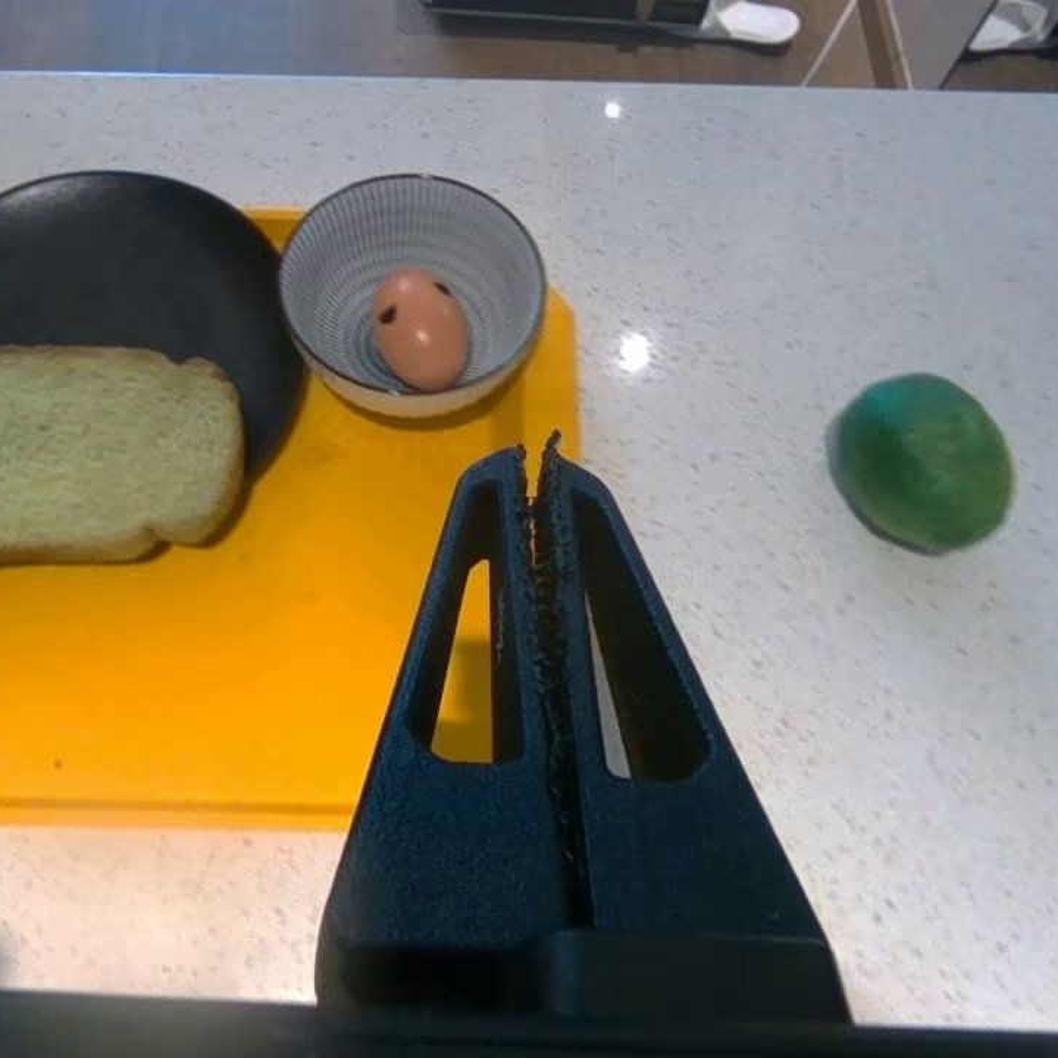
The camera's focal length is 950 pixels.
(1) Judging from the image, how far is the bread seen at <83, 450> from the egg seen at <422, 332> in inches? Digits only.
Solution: 6.1
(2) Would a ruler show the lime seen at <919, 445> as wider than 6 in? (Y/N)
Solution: N
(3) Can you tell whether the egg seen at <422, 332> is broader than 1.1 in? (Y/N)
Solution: Y
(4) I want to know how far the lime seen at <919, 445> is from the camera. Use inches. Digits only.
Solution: 15.7
